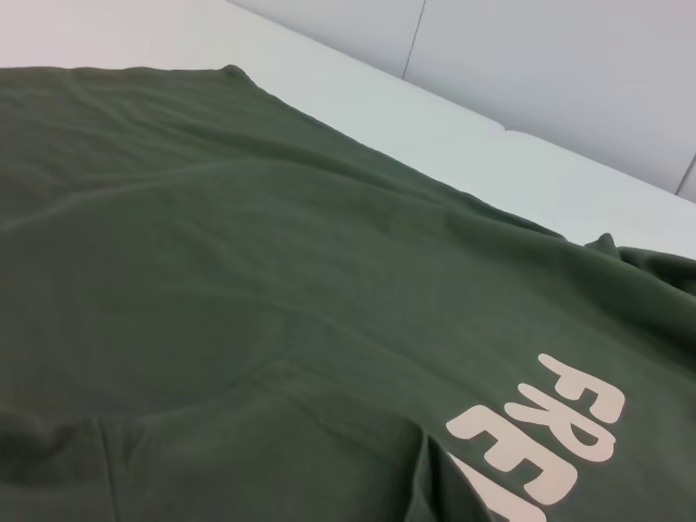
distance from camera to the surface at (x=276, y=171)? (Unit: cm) 48.8
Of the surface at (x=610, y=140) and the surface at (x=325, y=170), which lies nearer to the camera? surface at (x=325, y=170)
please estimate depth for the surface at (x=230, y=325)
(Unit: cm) 31.4
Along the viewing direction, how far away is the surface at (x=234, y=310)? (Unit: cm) 32.5
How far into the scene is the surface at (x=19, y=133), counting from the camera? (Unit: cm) 43.9
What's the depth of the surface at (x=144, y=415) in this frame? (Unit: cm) 25.2
